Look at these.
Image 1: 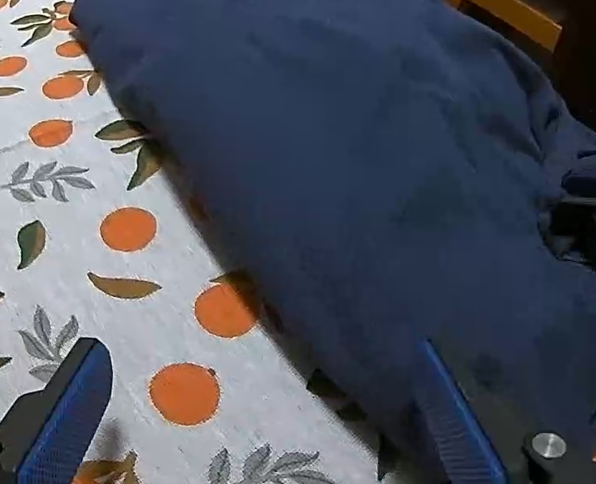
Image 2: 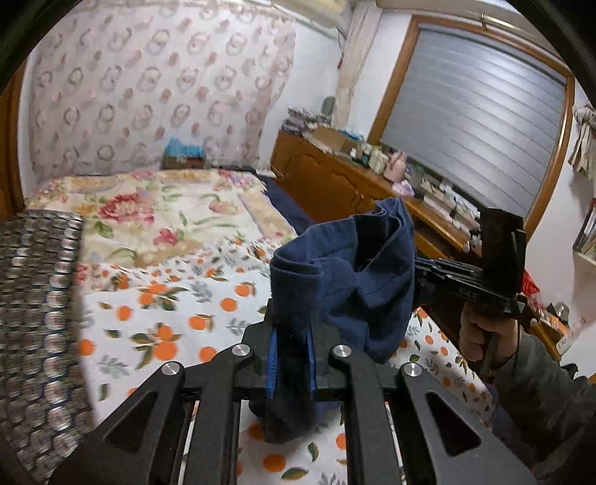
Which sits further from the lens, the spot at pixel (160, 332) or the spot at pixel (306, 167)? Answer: The spot at pixel (306, 167).
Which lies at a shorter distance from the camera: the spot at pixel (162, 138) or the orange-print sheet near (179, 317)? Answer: Should be the orange-print sheet near (179, 317).
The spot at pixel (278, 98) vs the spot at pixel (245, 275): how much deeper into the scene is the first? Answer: The gap is 139.8 centimetres.
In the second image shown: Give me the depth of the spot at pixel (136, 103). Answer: 113.8 centimetres or so.
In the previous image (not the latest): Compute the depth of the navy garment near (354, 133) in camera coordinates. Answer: 18.6 centimetres or so.
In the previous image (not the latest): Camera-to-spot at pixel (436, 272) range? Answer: That's 16.1 centimetres.
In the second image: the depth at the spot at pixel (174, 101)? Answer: Roughly 130.8 centimetres.
